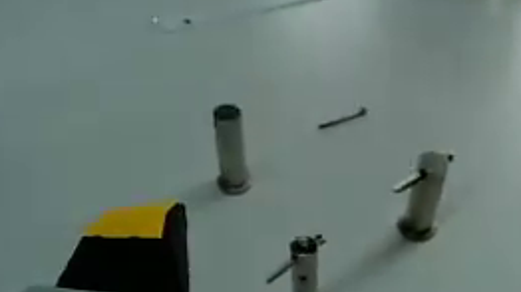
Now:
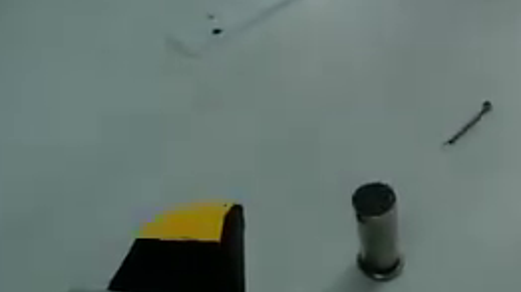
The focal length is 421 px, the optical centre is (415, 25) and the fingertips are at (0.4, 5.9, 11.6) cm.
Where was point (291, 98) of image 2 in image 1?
[223, 77]
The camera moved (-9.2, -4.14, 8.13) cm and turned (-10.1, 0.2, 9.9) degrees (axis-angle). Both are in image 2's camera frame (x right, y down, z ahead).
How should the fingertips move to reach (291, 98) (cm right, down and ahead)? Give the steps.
In image 1: (223, 77)
Lens distortion: too large to triangulate
Depth ≈ 31.1 cm
Right of the camera ≈ -9.6 cm
Down from the camera ≈ 5.6 cm
Offset = (right, down, depth) − fingertips = (-9.6, 5.6, 31.1) − (0.4, 5.9, 11.6) = (-10.0, -0.3, 19.5) cm
Would closing now pinch that exact spot? no
